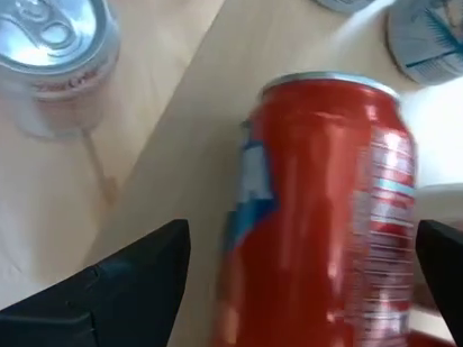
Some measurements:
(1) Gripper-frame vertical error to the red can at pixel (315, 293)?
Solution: down by 6 mm
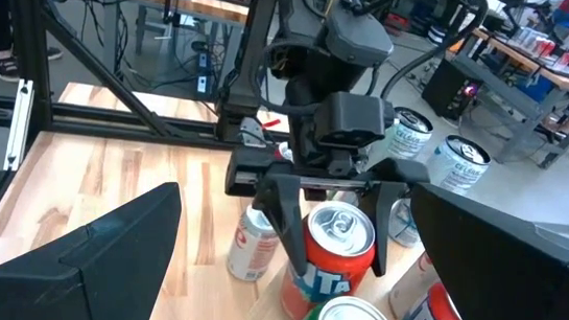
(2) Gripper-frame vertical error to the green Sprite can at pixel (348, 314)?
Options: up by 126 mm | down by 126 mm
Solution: down by 126 mm
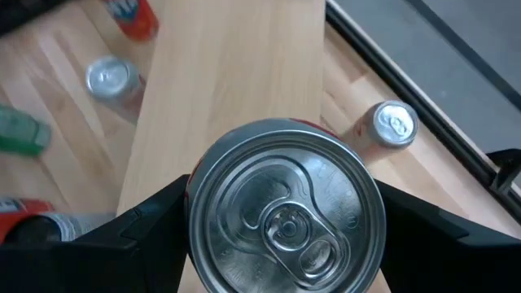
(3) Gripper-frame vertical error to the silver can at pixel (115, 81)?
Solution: up by 13 mm
